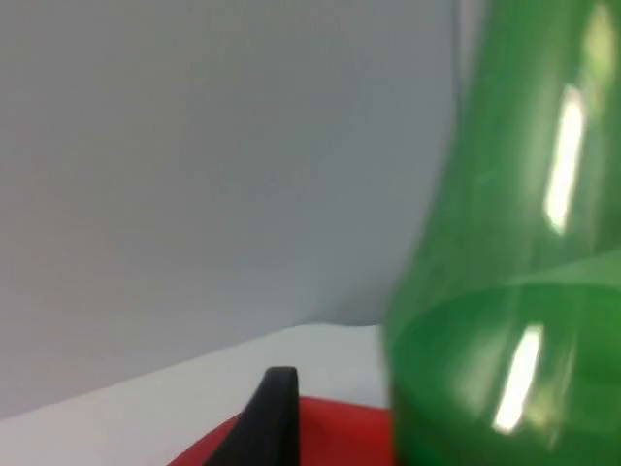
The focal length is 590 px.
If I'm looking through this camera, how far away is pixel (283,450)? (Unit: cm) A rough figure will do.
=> 9 centimetres
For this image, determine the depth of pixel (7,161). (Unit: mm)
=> 290 millimetres
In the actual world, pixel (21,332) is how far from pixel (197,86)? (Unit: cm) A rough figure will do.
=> 16 centimetres
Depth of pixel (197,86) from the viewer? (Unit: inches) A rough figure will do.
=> 12 inches
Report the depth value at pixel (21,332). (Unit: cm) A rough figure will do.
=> 33 centimetres
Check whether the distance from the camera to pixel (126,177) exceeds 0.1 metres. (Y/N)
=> Y
